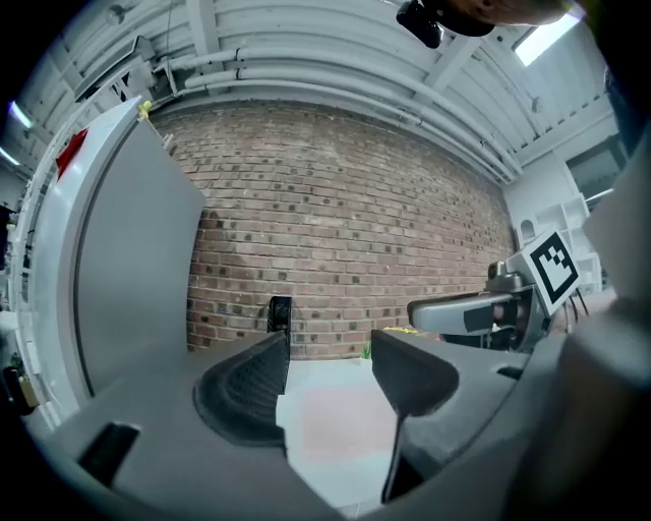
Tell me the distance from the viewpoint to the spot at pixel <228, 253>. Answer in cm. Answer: 65.8 centimeters
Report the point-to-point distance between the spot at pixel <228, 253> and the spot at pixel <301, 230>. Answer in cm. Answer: 37.4 centimeters
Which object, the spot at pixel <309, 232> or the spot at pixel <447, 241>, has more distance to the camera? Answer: The spot at pixel <447, 241>
